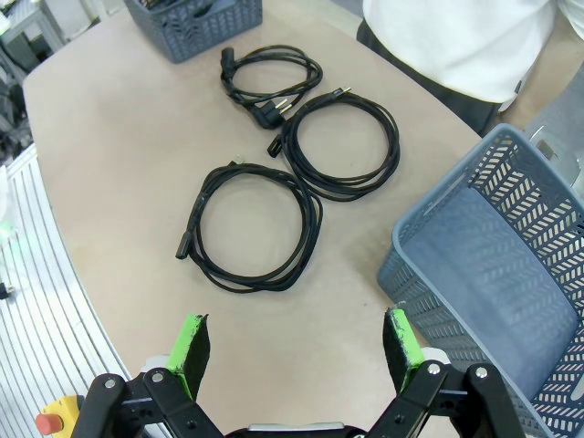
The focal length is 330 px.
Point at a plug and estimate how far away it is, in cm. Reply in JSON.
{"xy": [266, 114], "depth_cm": 44.0}
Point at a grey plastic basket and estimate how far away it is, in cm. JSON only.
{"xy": [484, 266], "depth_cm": 37.3}
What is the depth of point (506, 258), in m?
0.375
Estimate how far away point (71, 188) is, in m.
0.441
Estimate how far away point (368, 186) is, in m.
0.410
